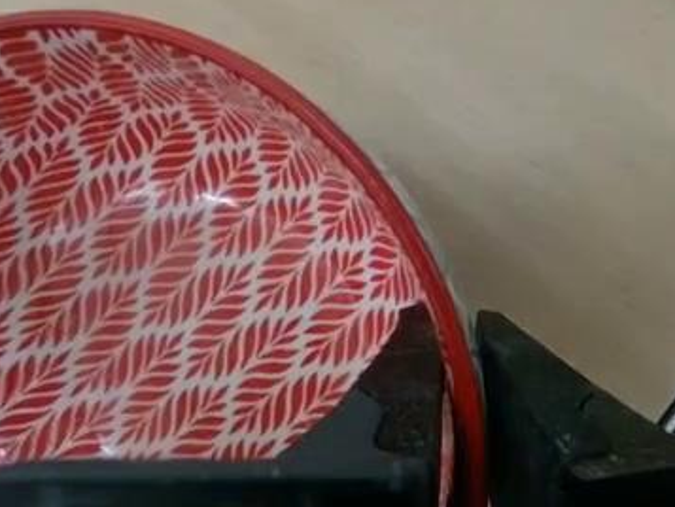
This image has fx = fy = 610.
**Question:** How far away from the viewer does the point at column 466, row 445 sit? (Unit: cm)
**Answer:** about 8.4cm

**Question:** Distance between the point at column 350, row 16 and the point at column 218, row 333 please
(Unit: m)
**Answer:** about 0.191m

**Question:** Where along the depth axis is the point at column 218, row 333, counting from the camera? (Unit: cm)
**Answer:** about 13.6cm

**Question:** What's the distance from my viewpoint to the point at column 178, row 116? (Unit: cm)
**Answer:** about 13.7cm

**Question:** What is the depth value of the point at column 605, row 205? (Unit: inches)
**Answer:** about 9.8in

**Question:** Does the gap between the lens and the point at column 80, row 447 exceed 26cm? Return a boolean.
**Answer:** false

